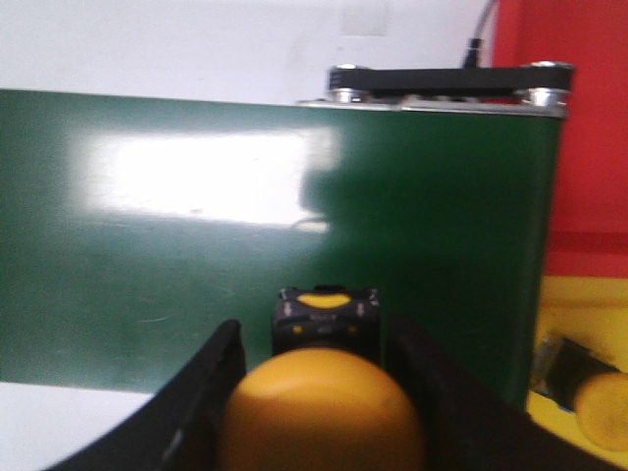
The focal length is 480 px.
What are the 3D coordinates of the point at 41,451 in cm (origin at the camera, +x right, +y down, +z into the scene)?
(-18.2, 15.4, 32.9)

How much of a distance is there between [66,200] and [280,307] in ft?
0.608

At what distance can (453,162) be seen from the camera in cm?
23.1

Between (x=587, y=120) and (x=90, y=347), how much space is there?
1.016 ft

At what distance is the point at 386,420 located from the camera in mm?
81

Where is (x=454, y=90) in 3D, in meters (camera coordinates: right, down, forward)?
(0.072, -0.067, 0.242)

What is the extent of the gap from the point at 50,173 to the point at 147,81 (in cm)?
9.8

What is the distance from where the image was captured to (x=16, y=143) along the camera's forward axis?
0.801ft

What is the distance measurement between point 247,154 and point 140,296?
0.294 feet

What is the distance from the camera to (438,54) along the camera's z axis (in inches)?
11.81

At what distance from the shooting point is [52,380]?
24.9 cm

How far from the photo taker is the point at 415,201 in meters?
0.233

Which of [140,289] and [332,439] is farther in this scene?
[140,289]

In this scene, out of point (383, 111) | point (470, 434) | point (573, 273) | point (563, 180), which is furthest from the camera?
point (563, 180)

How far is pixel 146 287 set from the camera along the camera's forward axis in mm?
244

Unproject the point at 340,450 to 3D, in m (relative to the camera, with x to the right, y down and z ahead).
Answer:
(0.005, 0.037, 0.079)

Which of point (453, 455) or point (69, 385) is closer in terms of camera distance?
point (453, 455)

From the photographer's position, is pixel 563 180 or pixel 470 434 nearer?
pixel 470 434

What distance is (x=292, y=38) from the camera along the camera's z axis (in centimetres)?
30.5

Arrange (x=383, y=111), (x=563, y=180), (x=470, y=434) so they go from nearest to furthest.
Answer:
1. (x=470, y=434)
2. (x=383, y=111)
3. (x=563, y=180)

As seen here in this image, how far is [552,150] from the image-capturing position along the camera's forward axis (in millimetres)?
229

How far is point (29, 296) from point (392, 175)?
7.56 inches

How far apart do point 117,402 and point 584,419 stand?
0.904ft
